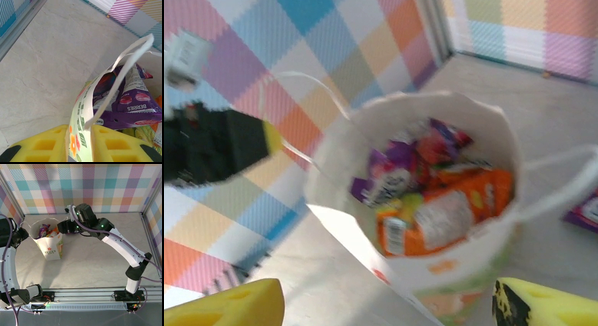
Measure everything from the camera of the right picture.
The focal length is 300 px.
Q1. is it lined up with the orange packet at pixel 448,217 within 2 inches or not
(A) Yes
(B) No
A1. B

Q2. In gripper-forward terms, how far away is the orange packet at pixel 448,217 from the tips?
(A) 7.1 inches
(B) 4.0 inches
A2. A

